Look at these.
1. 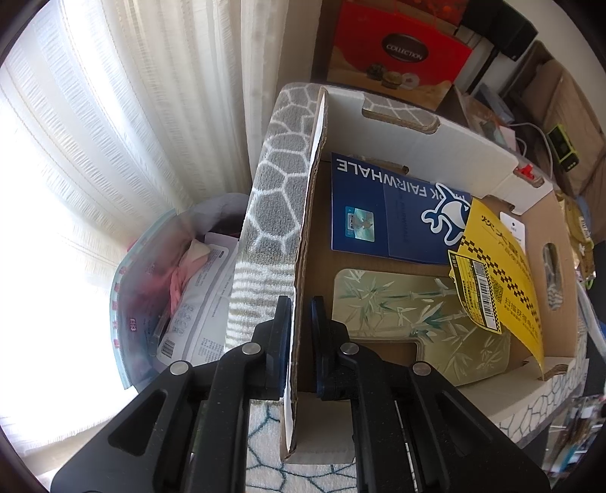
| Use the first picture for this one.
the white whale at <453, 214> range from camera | 6.2 inches |
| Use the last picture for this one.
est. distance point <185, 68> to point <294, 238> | 8.2 inches |
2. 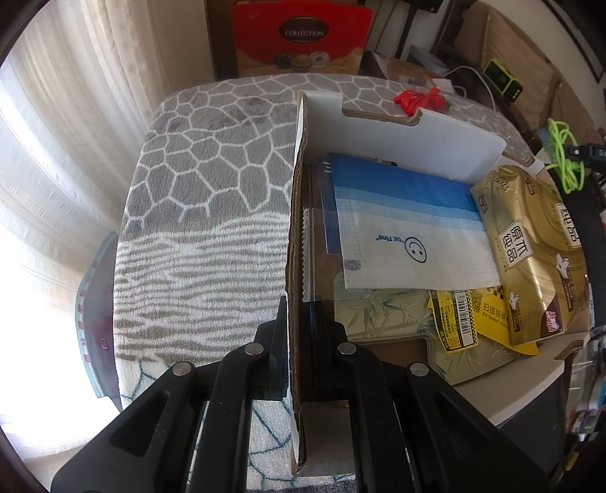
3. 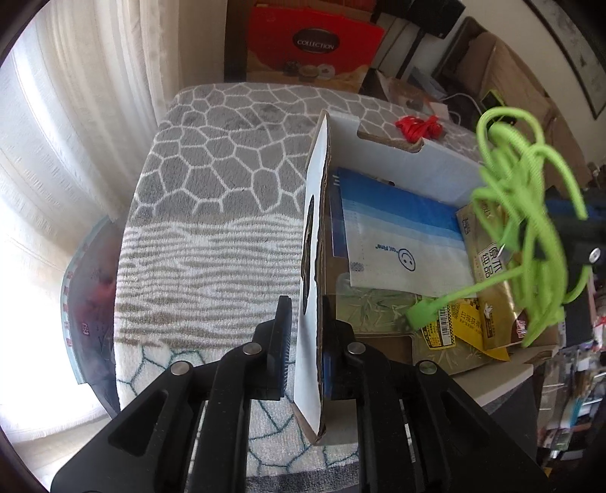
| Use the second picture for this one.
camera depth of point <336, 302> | 4.8 inches |
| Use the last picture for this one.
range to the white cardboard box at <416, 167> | 6.5 inches |
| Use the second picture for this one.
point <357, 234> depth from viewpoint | 5.2 inches |
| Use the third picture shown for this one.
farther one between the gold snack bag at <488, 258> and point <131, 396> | The gold snack bag at <488, 258> |
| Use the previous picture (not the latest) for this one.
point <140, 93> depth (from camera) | 7.6 inches |
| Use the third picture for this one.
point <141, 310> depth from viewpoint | 5.0 inches |
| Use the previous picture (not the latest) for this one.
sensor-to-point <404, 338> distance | 4.6 inches |
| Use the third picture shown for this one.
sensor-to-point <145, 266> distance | 5.4 inches |
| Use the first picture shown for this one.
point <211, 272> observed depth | 16.6 inches |
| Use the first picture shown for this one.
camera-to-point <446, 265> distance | 5.6 inches |
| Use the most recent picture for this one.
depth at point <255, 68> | 18.3 inches |
